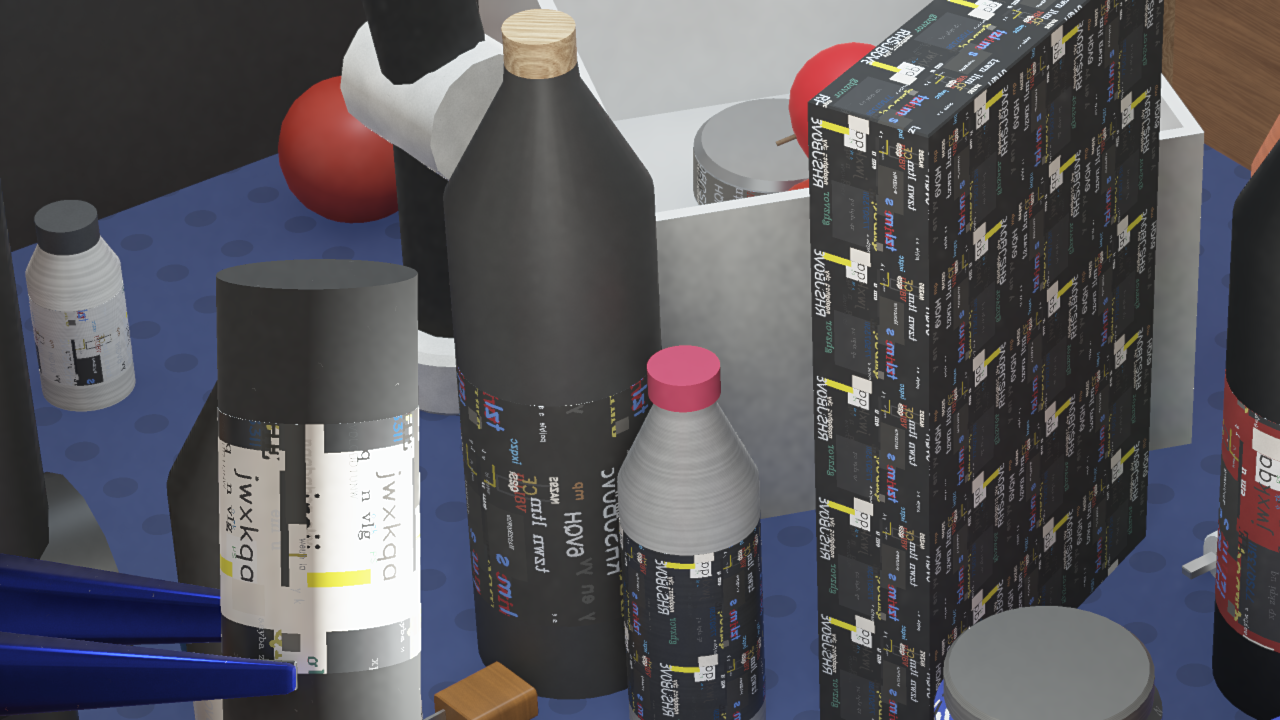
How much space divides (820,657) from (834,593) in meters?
0.038

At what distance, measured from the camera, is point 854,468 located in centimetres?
169.4

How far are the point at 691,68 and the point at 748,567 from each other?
0.547 metres

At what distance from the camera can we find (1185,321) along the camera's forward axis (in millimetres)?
1907

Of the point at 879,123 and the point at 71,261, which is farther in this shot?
the point at 71,261

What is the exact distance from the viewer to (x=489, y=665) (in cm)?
179.9

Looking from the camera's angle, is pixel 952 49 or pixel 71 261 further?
pixel 71 261

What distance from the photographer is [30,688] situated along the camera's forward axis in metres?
1.208

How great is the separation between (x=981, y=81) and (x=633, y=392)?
0.707 feet

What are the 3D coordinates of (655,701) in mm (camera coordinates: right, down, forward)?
(7, 145, 1750)

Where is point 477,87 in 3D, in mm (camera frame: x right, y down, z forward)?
(-75, -126, 1899)

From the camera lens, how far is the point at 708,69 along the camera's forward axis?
221.2 centimetres

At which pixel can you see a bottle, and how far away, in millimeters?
(691, 552), 1700 millimeters

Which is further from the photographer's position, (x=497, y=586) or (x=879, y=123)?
(x=497, y=586)

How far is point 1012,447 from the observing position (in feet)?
5.682

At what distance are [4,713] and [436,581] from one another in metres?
0.674

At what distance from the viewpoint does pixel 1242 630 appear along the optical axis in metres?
1.754

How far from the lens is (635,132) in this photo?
220.4cm
